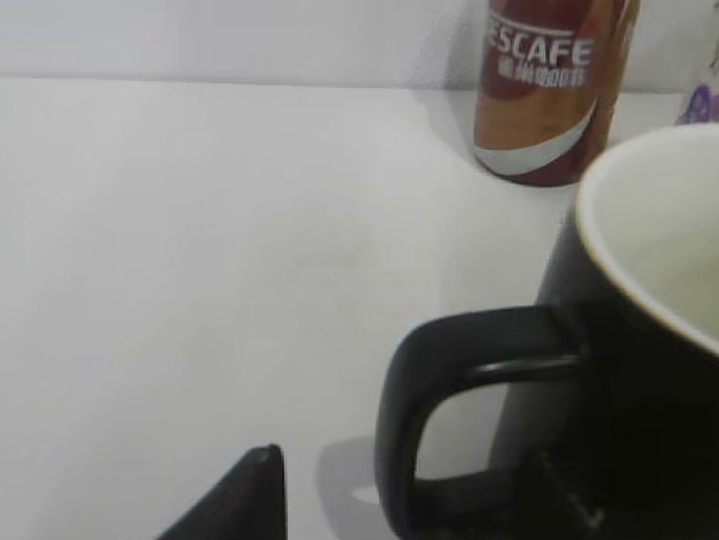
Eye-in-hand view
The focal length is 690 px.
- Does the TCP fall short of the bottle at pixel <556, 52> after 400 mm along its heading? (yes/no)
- no
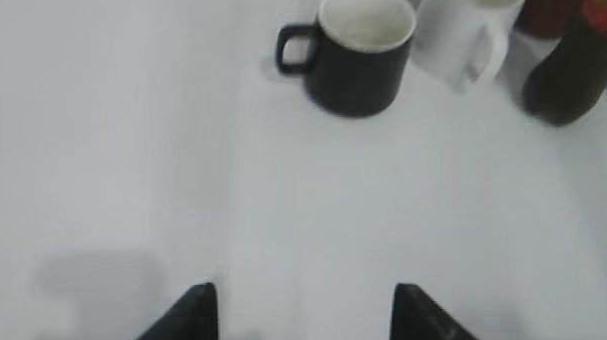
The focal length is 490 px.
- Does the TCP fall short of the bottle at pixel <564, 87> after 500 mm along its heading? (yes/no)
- no
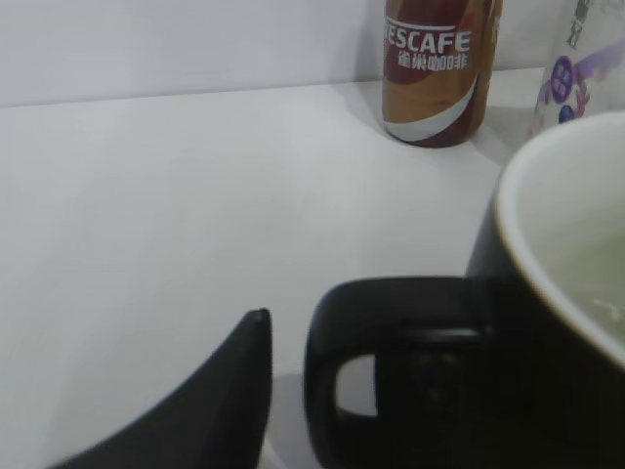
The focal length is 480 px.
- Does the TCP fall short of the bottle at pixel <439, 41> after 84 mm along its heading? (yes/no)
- yes
